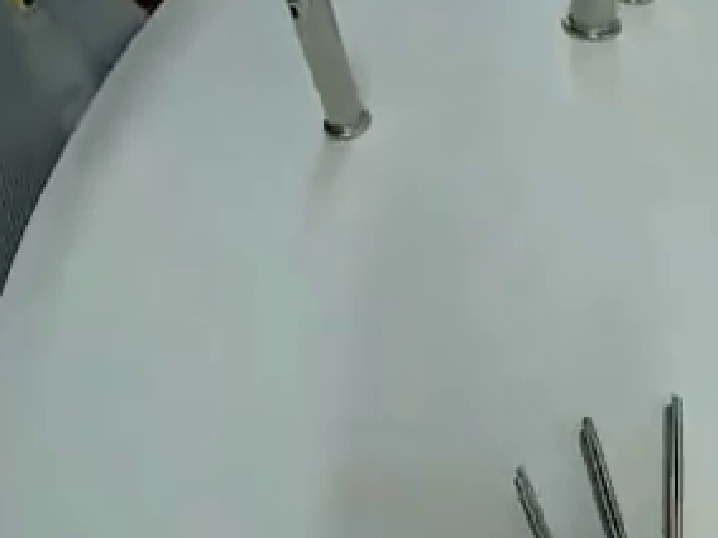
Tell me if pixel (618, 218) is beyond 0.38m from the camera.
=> no
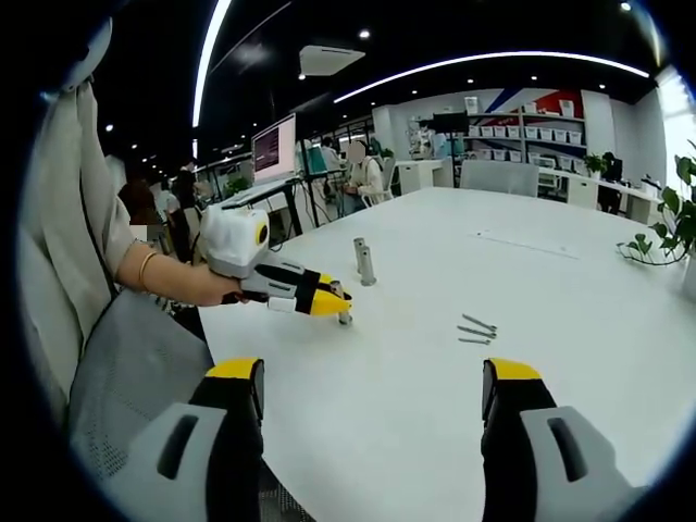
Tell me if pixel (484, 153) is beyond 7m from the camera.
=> no
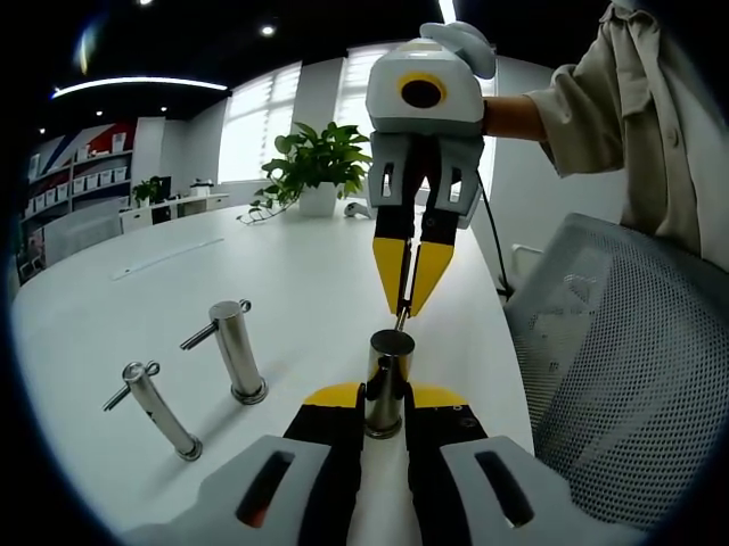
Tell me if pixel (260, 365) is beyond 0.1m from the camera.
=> yes
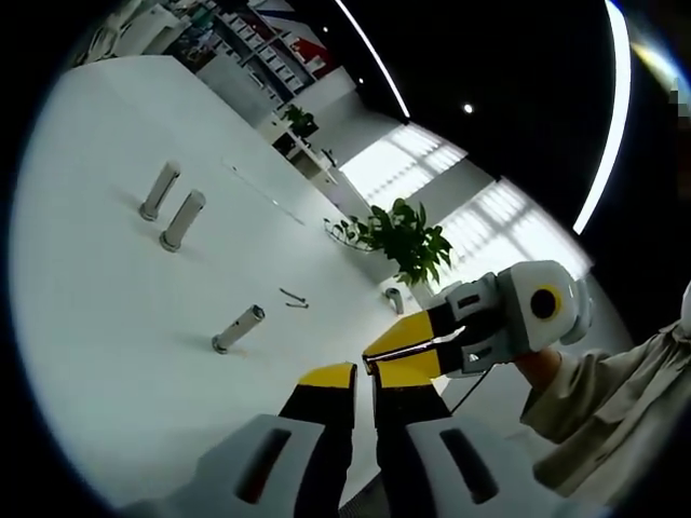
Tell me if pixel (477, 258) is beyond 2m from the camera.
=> yes
